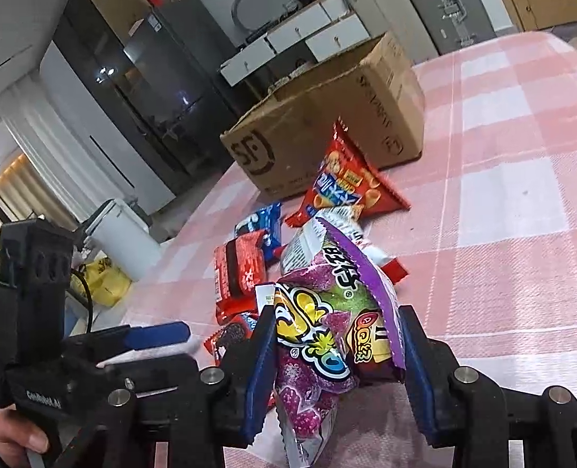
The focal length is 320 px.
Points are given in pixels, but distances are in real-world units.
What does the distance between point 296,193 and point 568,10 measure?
253.3 centimetres

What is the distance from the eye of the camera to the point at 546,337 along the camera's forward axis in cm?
10.7

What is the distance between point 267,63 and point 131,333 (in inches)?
86.33

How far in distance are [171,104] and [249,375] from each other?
2727 millimetres

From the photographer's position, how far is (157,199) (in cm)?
341.1

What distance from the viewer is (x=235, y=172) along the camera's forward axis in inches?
26.83

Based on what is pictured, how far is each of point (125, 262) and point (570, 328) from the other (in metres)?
1.053

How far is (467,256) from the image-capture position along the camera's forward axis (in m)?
0.175

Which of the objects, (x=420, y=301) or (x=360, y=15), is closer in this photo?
(x=420, y=301)

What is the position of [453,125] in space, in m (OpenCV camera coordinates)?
(0.166, -0.113, 0.288)

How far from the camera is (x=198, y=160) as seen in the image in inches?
110.99

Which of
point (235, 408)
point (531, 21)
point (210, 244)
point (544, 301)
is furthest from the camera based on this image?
point (531, 21)

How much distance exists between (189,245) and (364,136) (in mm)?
350

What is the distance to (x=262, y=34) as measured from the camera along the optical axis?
1.820 m

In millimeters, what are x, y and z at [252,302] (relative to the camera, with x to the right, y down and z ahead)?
(-30, 55, 256)

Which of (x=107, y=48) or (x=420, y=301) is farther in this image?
(x=107, y=48)

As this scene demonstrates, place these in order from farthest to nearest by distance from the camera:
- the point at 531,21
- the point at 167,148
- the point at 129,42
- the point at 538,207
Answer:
the point at 167,148 > the point at 129,42 > the point at 531,21 > the point at 538,207

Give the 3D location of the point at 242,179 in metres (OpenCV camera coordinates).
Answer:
(-0.088, -0.102, 0.604)

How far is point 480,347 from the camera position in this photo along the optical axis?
0.423ft

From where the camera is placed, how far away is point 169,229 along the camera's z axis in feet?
8.931

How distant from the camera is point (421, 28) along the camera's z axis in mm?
1406

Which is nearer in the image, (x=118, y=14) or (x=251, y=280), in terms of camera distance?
(x=251, y=280)

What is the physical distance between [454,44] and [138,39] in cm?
221.3
